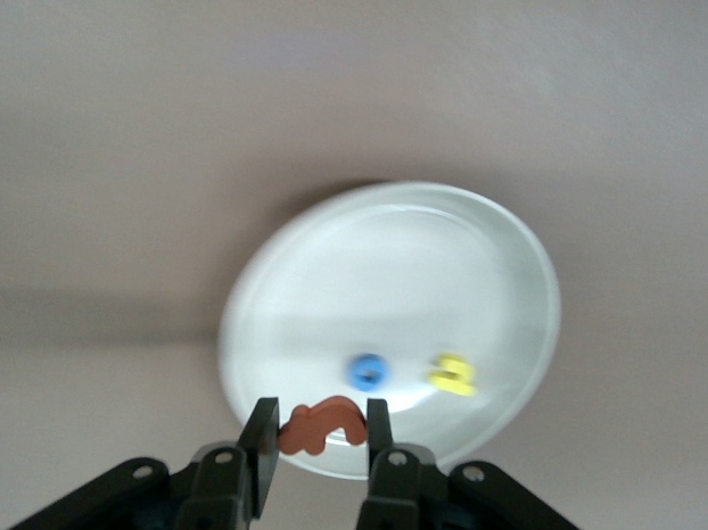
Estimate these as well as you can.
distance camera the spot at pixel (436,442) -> ~301 mm.
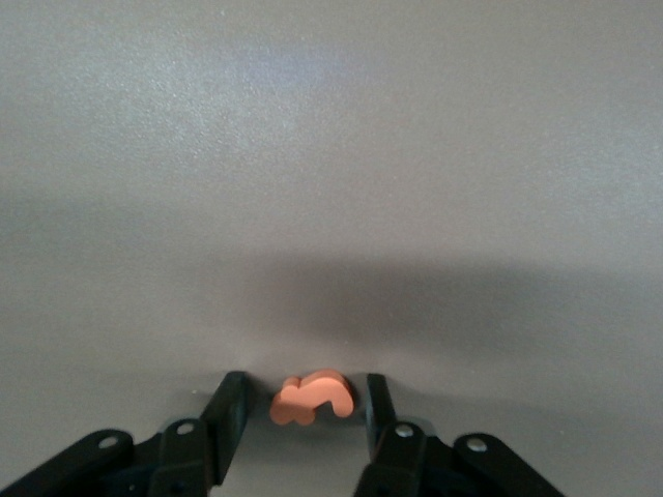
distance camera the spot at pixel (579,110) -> ~142 mm.
